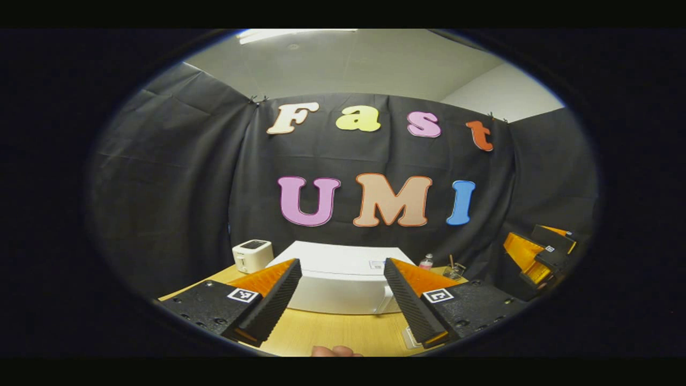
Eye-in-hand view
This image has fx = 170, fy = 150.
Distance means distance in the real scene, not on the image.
Let me check the distance from pixel (326,194) to pixel (308,126). Tell me briefly.
About 343 mm.
Is pixel (289,236) in excess of 900 mm from the lens?
Nope
Between pixel (320,231) and pixel (462,147), what's the distance? Tell me briefly.
I'd say 754 mm.
Pixel (342,185) is how far from the camera? Tell me briefly.
The camera is 653 mm from pixel (342,185).
i need the depth for pixel (320,231)
Tell me briefly.
Close to 657 mm.
